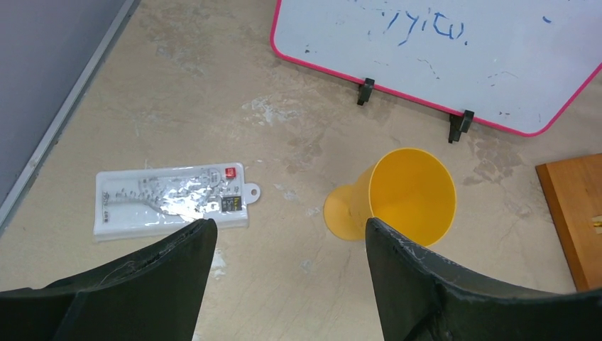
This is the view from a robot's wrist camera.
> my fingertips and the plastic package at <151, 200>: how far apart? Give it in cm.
28.4
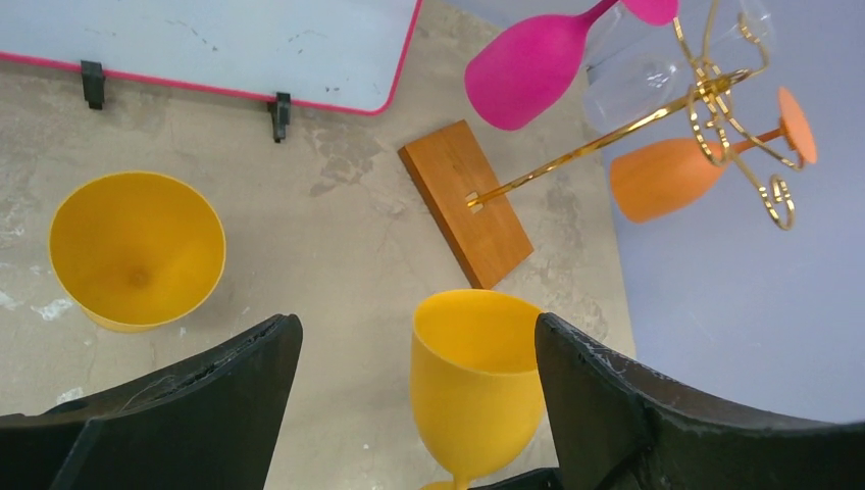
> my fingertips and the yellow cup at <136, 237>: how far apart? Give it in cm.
24.8
